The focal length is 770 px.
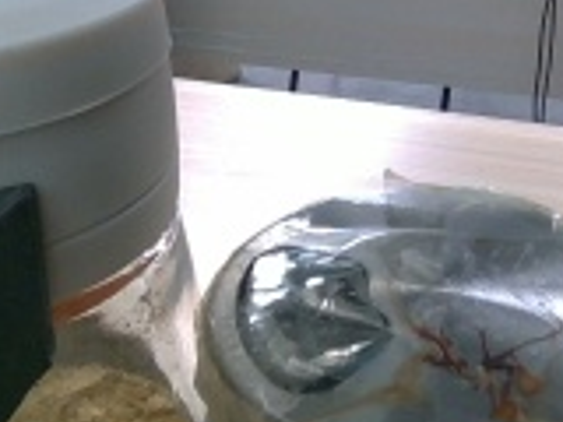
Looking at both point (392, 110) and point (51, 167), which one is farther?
point (392, 110)

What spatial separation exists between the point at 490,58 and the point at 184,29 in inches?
27.25

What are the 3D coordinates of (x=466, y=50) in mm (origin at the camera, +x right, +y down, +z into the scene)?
(368, -319, 1490)

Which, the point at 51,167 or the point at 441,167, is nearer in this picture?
the point at 51,167

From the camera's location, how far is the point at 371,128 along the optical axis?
44.7cm

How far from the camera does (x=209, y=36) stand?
1726mm

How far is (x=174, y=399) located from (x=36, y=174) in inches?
1.76

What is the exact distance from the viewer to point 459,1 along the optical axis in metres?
1.450

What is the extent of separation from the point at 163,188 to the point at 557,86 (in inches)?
57.96

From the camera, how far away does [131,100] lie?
0.094 m

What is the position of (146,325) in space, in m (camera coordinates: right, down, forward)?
(-0.017, 0.014, 0.100)

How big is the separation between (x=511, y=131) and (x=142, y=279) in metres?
0.369

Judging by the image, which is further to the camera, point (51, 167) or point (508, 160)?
point (508, 160)

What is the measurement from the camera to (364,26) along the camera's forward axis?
1557 mm

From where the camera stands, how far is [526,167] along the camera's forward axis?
0.392 metres

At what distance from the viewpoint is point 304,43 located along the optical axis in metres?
1.633

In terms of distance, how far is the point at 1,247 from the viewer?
0.075 meters

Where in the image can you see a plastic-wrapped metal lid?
(441, 353)
